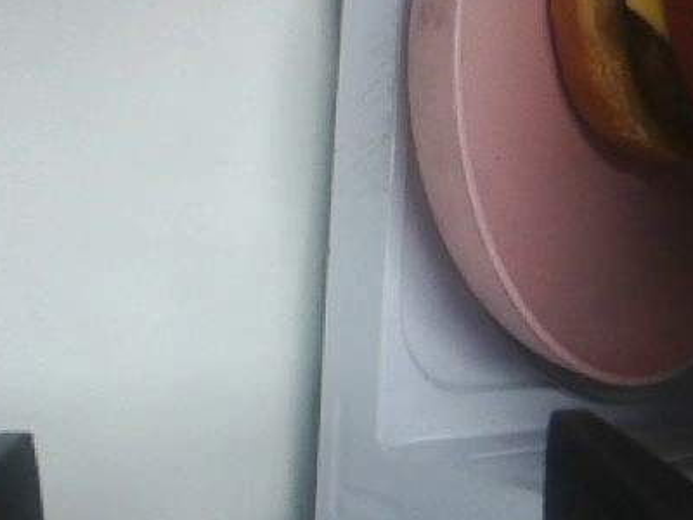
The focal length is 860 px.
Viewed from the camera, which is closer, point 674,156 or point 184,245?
point 184,245

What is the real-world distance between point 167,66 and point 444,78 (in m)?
0.088

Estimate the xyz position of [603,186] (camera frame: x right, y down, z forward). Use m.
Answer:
(0.097, -0.028, 0.336)

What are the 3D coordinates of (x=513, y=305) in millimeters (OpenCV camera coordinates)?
(49, 14, 260)

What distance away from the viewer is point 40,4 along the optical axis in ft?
0.792

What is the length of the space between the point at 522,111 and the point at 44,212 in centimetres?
16.7

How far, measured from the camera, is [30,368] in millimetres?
241

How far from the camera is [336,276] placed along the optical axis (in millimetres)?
281

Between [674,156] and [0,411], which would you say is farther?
[674,156]

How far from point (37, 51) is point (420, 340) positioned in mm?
149

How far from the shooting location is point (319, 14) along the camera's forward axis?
30.9 centimetres

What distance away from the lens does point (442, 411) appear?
29.6cm

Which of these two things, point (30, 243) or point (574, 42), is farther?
point (574, 42)

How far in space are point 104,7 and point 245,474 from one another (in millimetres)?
159

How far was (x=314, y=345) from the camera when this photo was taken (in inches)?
12.30

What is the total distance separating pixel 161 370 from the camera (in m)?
0.270

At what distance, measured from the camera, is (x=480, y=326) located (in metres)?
0.312

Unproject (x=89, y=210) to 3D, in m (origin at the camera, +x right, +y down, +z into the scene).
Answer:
(-0.076, -0.015, 0.251)

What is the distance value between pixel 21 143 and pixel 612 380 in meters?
0.199

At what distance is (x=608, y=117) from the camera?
319 millimetres

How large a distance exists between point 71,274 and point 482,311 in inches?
5.68
